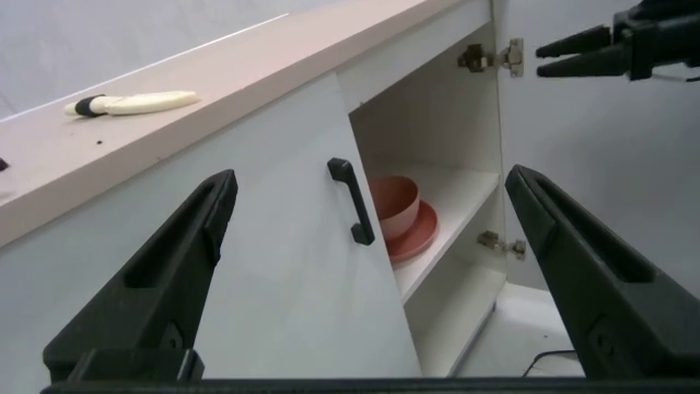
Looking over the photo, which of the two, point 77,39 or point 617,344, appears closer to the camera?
point 617,344

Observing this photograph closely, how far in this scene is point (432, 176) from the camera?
0.766 m

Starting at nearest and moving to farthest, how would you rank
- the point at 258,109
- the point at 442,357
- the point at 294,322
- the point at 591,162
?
the point at 258,109, the point at 294,322, the point at 591,162, the point at 442,357

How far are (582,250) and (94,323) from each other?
10.9 centimetres

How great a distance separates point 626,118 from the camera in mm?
543

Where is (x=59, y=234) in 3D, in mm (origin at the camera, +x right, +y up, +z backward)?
(-161, -18, -197)

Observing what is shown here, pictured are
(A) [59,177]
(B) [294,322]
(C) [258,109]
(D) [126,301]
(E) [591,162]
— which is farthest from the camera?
(E) [591,162]

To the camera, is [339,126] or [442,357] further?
[442,357]

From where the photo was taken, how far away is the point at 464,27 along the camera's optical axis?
50.2 cm

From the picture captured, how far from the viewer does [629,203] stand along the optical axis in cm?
61.0

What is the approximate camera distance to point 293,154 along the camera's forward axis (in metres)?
0.311

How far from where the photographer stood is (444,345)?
2.466 feet

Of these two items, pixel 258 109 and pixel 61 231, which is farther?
pixel 258 109

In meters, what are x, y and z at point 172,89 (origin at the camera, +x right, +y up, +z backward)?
(-0.179, 0.114, -0.361)

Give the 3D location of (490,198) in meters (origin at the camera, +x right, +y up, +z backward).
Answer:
(0.300, 0.007, -0.760)

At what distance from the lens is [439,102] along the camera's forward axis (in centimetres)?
70.8

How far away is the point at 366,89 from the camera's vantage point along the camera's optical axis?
1.234ft

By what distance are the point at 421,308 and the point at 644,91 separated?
0.577m

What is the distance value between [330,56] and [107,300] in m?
0.279

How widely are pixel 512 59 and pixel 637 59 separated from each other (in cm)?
29.9

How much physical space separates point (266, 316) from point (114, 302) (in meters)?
0.258

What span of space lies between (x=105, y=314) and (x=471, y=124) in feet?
2.312

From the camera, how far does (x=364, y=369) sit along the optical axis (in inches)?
17.41
